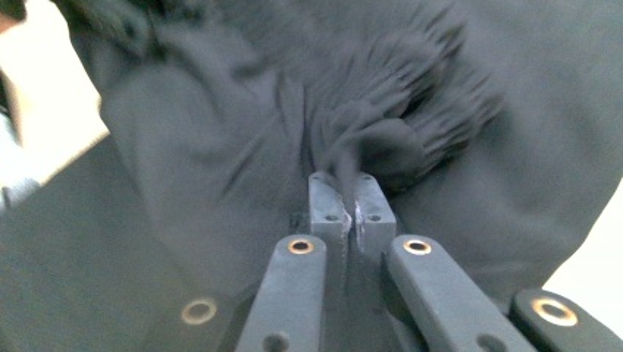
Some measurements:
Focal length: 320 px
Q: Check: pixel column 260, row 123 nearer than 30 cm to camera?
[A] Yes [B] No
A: A
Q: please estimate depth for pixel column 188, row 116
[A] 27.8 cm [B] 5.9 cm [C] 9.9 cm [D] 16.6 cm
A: D
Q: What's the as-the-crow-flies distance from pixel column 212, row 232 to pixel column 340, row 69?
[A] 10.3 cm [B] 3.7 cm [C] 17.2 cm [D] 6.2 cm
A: A
